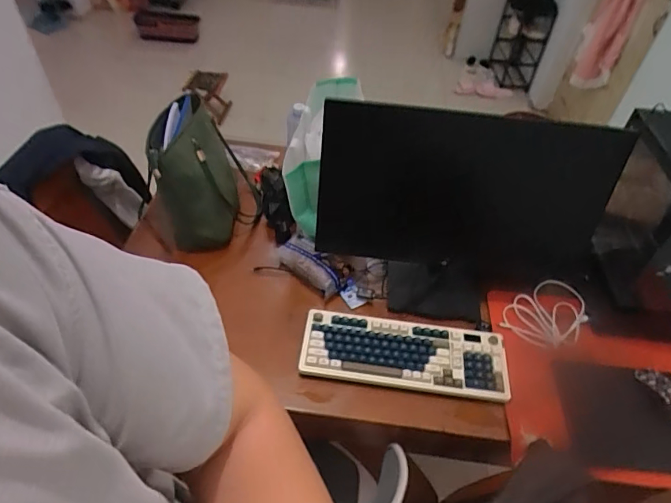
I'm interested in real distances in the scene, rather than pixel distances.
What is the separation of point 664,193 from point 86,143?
4.373 feet

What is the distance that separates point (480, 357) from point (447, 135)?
0.452 metres

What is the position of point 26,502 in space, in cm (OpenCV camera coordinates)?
(-11.7, 9.5, 17.4)

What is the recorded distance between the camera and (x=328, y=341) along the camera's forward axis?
0.940m

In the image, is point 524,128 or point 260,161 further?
point 260,161

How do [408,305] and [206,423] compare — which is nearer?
[206,423]

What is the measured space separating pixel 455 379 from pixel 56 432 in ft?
2.680

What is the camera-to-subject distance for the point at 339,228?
1117 millimetres

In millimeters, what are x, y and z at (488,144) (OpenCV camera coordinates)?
(308, -216, 925)

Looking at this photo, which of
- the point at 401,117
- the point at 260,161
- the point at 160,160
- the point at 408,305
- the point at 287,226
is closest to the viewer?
the point at 401,117

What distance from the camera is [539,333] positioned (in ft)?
3.517

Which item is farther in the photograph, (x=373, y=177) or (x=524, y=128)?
(x=373, y=177)

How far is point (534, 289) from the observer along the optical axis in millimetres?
1093

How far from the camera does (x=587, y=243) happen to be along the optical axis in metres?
1.029

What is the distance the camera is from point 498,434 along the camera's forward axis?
2.852 ft

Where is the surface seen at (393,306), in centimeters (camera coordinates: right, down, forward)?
(13.2, 12.5, 104.8)

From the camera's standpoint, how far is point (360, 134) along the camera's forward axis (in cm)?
87.6

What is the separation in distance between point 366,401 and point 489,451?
27.6 centimetres

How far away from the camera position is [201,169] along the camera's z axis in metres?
1.022

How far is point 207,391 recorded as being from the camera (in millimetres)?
309

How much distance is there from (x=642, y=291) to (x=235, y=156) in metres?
1.037

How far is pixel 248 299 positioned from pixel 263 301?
0.035m

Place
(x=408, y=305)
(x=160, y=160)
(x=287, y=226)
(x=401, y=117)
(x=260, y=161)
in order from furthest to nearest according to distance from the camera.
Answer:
(x=260, y=161), (x=287, y=226), (x=408, y=305), (x=160, y=160), (x=401, y=117)
